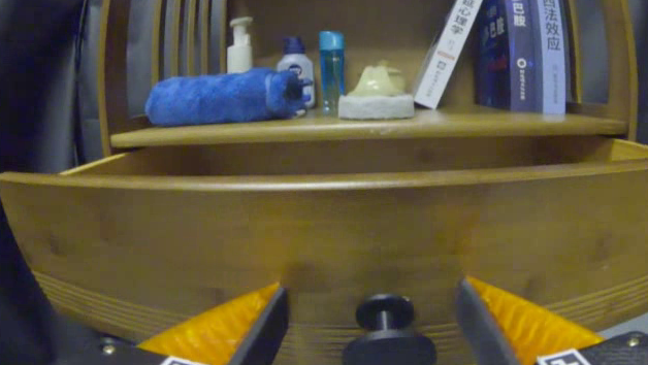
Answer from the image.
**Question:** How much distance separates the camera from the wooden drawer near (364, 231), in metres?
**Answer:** I'd estimate 0.142 m.

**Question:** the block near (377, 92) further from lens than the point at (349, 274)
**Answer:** Yes

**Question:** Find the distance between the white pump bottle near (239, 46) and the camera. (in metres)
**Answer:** 0.506 m.

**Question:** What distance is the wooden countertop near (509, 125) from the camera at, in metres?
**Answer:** It's about 0.257 m away.

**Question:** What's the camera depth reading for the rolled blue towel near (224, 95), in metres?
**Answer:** Depth: 0.328 m.

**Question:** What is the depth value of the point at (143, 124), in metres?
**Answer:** Depth: 0.345 m.

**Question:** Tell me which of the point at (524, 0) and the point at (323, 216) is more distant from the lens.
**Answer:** My answer is the point at (524, 0).

